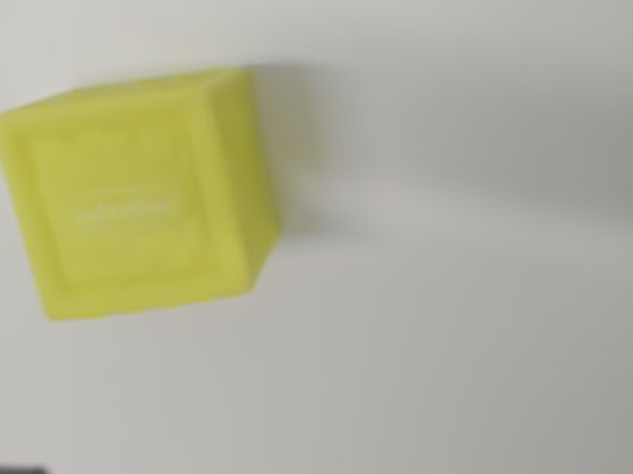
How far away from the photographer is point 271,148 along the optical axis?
27.9 cm

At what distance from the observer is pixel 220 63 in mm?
274

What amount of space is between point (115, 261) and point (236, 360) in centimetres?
7.4

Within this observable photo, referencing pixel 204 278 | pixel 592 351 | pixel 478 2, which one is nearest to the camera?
pixel 204 278

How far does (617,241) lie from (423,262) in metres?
0.06

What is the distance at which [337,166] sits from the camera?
0.913ft

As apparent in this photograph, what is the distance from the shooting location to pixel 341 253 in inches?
11.25

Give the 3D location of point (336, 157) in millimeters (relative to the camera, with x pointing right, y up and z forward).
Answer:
(6, 24, 278)

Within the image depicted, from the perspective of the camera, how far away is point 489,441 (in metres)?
0.30

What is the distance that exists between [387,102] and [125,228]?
0.284 ft

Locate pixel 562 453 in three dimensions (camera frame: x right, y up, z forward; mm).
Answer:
(83, -73, 296)

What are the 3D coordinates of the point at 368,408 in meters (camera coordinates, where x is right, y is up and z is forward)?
(0.017, -0.057, 0.299)

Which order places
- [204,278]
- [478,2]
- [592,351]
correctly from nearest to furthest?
[204,278] < [478,2] < [592,351]

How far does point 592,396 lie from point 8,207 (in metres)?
0.20

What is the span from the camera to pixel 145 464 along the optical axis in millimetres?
313

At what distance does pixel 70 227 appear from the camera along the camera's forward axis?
23.9 cm

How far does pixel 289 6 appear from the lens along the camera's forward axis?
0.27 meters

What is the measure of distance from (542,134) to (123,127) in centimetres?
12.1

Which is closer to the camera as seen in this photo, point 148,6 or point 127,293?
point 127,293

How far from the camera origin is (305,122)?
10.86 inches

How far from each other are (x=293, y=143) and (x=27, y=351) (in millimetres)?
112

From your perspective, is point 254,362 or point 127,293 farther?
point 254,362
